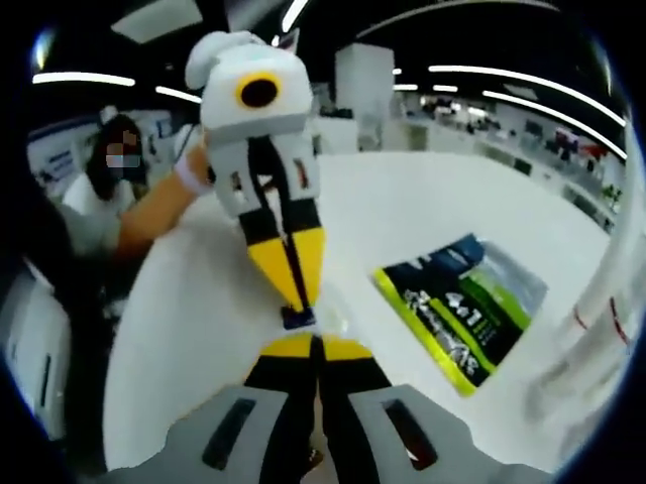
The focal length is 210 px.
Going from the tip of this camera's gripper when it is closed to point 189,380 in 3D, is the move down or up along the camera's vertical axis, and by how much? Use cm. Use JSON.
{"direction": "down", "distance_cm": 4.1}

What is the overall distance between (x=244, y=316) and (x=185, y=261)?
118 millimetres

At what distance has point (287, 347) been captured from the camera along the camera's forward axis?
0.09m

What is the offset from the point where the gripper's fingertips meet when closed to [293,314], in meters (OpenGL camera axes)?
(-0.031, 0.002, -0.022)

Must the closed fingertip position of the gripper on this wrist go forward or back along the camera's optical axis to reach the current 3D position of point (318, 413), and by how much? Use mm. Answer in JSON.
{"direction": "back", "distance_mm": 32}

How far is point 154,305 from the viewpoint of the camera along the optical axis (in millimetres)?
158

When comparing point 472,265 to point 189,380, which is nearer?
point 189,380

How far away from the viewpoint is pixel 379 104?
3.53 meters

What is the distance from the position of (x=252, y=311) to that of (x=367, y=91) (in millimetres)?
4570

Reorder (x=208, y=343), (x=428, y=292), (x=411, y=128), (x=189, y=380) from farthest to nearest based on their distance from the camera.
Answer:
(x=411, y=128) → (x=428, y=292) → (x=208, y=343) → (x=189, y=380)

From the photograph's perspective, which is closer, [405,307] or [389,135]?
[405,307]

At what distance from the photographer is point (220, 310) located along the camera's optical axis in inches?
6.28

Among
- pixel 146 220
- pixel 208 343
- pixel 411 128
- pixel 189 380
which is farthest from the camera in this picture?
pixel 411 128

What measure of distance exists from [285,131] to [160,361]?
0.20 m

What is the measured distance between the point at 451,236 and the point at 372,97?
4.43 m

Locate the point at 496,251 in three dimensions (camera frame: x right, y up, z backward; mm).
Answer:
(217, -12, -199)

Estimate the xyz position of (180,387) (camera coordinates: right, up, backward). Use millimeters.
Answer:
(-97, -102, -98)

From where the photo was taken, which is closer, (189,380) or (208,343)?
(189,380)

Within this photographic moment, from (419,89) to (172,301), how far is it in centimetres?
522.5

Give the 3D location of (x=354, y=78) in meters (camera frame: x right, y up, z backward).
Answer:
(0.683, 3.214, -3.274)

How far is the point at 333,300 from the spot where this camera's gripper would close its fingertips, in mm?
39

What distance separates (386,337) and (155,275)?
0.801 feet

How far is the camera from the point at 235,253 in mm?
221

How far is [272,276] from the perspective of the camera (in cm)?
14.2

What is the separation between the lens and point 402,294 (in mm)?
164

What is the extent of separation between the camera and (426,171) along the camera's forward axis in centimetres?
44.7

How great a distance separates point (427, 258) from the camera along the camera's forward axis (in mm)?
198
